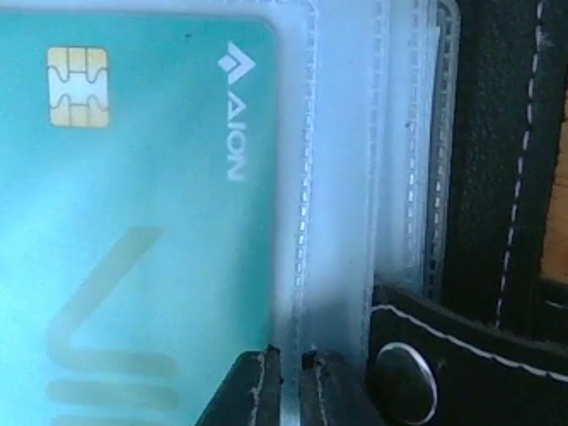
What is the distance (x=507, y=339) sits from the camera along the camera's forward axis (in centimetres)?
7.2

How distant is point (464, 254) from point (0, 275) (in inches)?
2.64

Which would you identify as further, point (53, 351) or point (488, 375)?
point (53, 351)

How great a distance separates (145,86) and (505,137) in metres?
0.046

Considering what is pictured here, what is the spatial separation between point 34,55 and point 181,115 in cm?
2.2

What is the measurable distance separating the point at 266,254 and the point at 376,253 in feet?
0.049

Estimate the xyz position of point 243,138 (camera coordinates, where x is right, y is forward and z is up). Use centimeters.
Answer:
(-0.5, 8.6, 1.0)

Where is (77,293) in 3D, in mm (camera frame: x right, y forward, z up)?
(-30, 100, -12)

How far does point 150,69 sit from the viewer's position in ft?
0.284

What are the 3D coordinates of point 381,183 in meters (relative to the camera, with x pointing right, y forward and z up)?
(0.012, 0.082, 0.004)

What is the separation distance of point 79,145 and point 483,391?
0.060 m

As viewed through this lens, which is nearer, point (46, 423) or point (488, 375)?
point (488, 375)

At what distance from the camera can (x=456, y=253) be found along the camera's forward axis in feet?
0.273

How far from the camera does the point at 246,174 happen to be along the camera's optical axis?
0.288ft

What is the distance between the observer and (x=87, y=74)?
89 mm

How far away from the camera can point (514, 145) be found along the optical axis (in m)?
0.077

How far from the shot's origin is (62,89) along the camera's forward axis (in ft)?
0.295

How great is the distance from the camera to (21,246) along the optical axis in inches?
3.90

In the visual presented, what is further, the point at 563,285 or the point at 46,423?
the point at 46,423

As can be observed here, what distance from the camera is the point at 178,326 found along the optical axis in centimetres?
9.8

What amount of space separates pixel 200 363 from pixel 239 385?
0.67 inches
